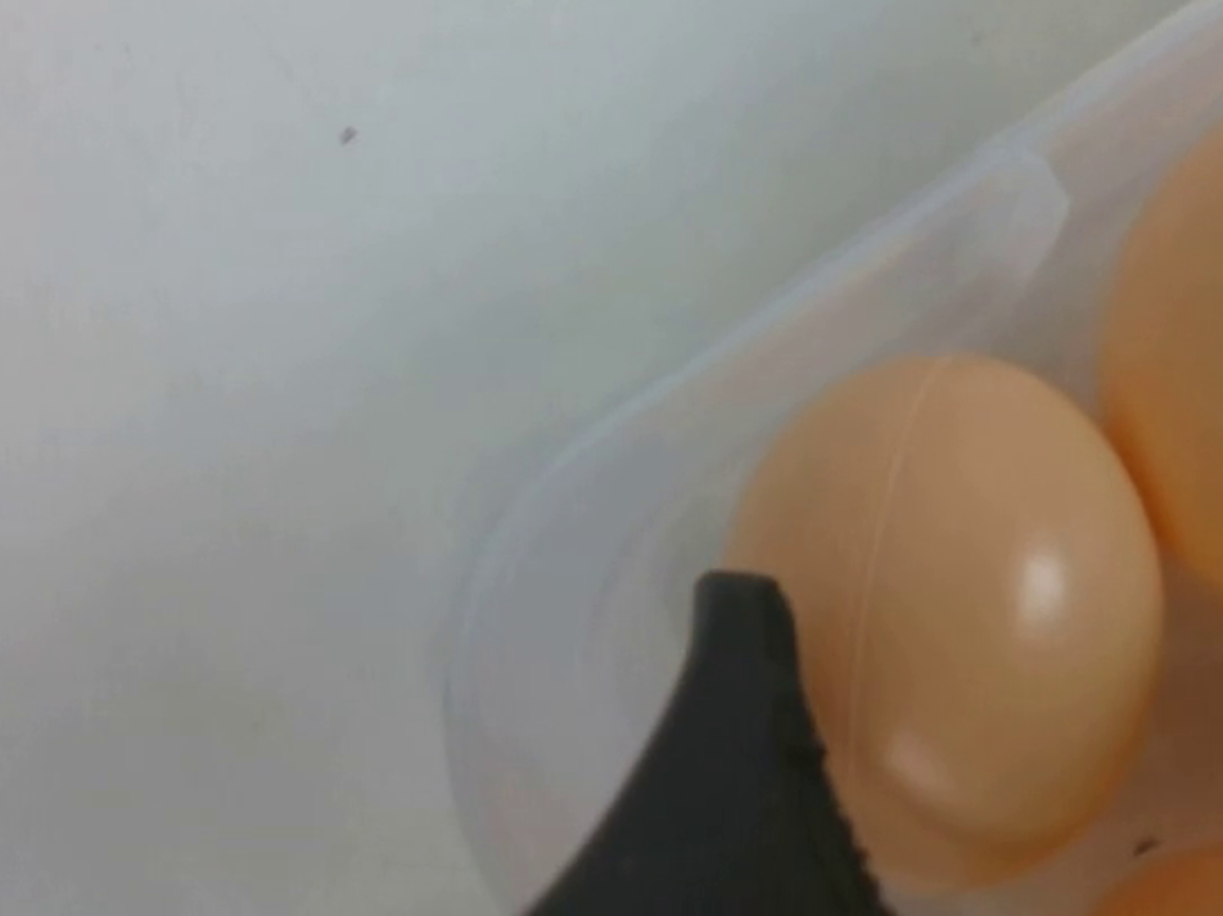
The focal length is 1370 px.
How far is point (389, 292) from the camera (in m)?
0.201
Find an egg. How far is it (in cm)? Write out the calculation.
Location: (953, 612)
Edge pixels: (854, 377), (1079, 827)
Apparent span = √((1079 − 854)² + (827 − 377)²) = 503 px
Real span ≈ 4.8 cm
Distance from the camera = focal length × real span / apparent span = 1370 × 4.8 / 503 = 13.1 cm
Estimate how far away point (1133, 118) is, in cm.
18.3
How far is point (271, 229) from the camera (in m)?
0.207
